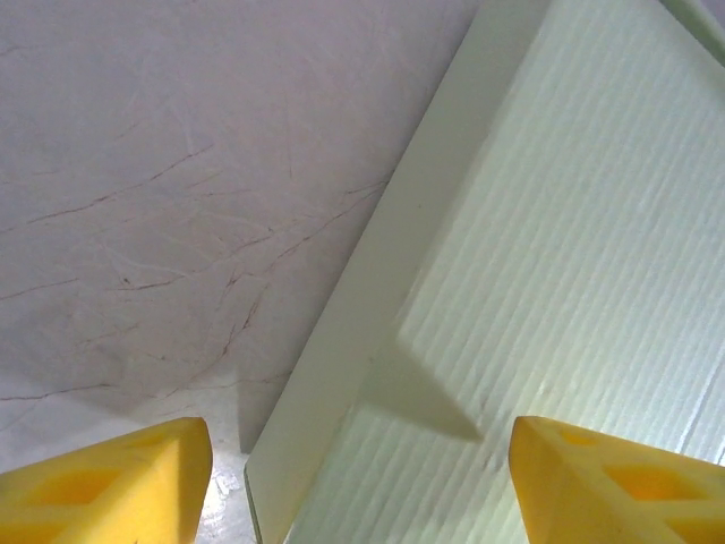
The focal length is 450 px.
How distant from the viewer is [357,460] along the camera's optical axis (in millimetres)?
86

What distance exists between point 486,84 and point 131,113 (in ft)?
0.272

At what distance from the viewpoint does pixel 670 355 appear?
113mm

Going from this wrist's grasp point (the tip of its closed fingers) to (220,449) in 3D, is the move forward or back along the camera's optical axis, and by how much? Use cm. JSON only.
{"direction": "forward", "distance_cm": 2.7}

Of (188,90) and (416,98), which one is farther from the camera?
(416,98)

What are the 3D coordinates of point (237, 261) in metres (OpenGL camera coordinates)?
(-0.031, 0.003, -0.116)

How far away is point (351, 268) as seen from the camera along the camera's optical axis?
0.400 ft

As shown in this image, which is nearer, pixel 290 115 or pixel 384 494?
pixel 384 494

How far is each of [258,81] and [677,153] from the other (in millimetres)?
105

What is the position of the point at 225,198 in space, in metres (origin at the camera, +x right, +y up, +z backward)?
(-0.033, 0.019, -0.113)

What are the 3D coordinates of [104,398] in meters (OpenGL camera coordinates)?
(-0.062, -0.031, -0.108)

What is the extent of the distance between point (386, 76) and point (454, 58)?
22mm

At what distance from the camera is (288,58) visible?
0.375ft

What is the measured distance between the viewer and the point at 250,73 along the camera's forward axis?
112mm

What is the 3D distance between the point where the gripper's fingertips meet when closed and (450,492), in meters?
0.022

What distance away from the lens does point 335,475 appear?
85mm

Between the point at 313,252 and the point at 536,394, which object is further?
the point at 313,252

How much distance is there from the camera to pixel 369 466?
0.285 ft

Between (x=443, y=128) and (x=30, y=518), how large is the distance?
109 millimetres

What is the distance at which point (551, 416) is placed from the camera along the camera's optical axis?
0.330 ft

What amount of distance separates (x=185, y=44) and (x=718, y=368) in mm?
162

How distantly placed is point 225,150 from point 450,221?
2.37 inches

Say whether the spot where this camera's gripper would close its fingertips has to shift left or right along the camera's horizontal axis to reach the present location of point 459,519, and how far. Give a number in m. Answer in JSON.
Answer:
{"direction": "right", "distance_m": 0.021}

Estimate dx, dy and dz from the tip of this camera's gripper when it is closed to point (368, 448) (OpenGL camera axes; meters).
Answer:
(0.002, 0.001, 0.006)

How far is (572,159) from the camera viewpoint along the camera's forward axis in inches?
3.83
